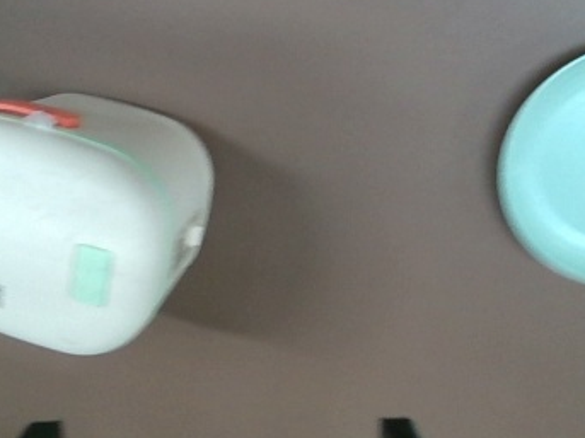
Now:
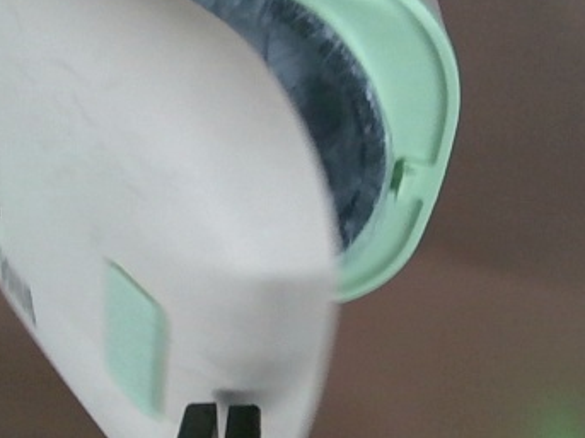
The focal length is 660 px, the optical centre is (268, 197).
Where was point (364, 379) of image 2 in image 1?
out of view
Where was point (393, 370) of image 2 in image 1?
out of view
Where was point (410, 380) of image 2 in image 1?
out of view
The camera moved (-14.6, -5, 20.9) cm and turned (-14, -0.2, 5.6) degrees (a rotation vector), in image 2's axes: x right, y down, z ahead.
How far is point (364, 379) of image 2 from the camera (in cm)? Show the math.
In image 1: out of view, so can't triangulate
Estimated depth ≈ 54.5 cm
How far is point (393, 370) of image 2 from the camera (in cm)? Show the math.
In image 1: out of view, so can't triangulate
Estimated depth ≈ 53.5 cm
